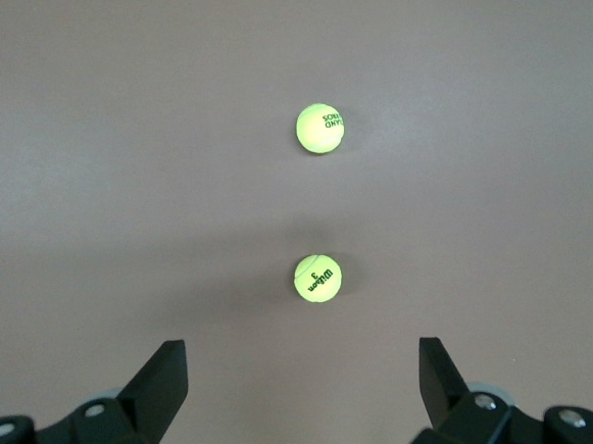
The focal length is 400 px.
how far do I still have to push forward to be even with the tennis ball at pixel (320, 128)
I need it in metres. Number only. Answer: 0.387
